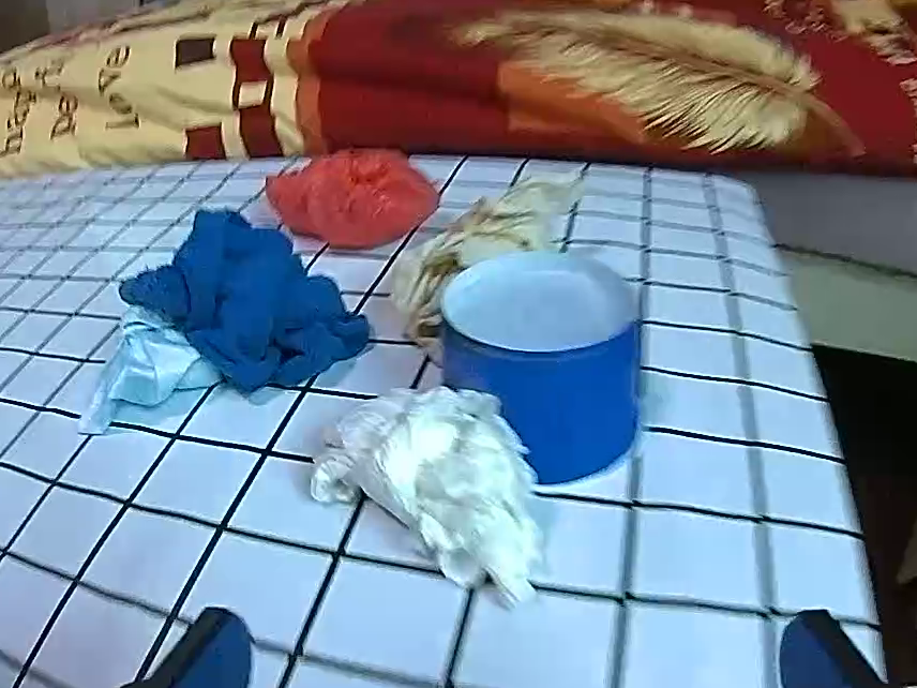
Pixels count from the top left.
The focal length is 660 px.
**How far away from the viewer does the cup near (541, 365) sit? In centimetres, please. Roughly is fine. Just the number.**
20

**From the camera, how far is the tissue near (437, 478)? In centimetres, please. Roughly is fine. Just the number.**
19

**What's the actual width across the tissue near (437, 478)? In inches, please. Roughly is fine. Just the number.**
2

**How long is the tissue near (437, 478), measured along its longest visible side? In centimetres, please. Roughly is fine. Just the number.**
7

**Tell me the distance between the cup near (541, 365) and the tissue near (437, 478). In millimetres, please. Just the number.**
47

